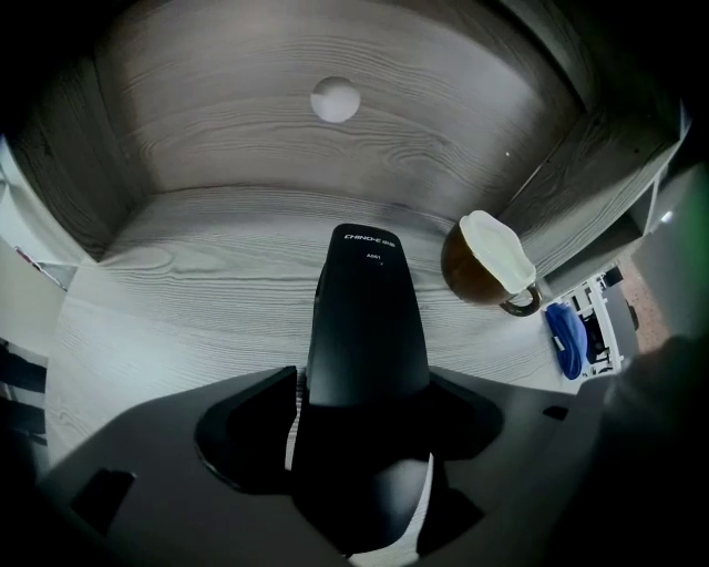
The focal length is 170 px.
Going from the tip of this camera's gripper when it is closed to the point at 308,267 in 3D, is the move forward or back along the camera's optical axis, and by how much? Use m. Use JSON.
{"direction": "forward", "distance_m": 0.039}

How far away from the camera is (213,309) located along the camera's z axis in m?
0.109

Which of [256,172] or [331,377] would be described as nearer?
[331,377]

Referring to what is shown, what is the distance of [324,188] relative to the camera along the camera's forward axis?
204 millimetres

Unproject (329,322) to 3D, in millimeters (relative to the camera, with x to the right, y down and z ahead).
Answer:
(-15, 24, 99)

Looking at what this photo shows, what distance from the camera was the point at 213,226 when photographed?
144 millimetres

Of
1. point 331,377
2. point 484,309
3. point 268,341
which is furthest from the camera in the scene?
point 484,309

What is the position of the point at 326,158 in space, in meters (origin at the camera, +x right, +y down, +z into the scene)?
(-0.034, -0.148, 0.169)

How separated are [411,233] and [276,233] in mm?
164

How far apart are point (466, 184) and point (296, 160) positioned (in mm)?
233

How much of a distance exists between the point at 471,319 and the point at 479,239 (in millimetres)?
88

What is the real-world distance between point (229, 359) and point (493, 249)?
9.66 inches

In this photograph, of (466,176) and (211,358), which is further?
(466,176)

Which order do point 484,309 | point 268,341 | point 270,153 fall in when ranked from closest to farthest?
1. point 268,341
2. point 270,153
3. point 484,309

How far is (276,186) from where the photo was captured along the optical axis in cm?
19.2

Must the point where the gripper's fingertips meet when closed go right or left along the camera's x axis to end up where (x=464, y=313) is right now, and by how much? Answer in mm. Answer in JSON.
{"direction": "right", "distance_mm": 115}

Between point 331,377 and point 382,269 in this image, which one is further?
point 382,269

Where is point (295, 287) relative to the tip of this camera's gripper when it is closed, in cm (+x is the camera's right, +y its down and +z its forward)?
(-5.8, -5.1, 2.6)

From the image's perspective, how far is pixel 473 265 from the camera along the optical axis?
13.5 centimetres

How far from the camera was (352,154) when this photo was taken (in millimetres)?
167

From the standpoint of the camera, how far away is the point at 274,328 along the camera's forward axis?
11.5 centimetres

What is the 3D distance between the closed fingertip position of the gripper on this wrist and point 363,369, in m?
0.023

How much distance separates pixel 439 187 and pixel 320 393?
0.269 m

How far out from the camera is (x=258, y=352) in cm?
10.4

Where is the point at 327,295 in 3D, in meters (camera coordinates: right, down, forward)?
(-0.018, 0.007, 0.106)

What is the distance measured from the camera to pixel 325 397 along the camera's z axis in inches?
3.11

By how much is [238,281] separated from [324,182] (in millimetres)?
160
